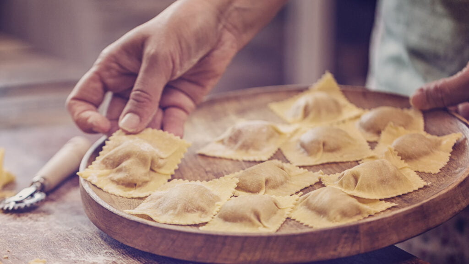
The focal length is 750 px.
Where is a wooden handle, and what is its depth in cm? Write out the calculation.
Pixel: (62, 163)
Edges: (42, 190), (86, 138)
Apparent span = √((86 − 42)² + (190 − 138)²) = 68 px
Actual span ≈ 5.3 cm
Distance from the camera = focal length × actual span / apparent span = 750 × 5.3 / 68 = 58.5 cm
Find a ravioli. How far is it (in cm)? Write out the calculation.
Pixel: (187, 201)
Edges: (124, 211), (233, 191)
Apparent span = √((233 − 124)² + (211 − 191)²) = 111 px
Actual span ≈ 7.3 cm
Distance from the camera = focal length × actual span / apparent span = 750 × 7.3 / 111 = 49.3 cm
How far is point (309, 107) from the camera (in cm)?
64.4
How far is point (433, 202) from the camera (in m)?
0.462
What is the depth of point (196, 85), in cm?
65.0
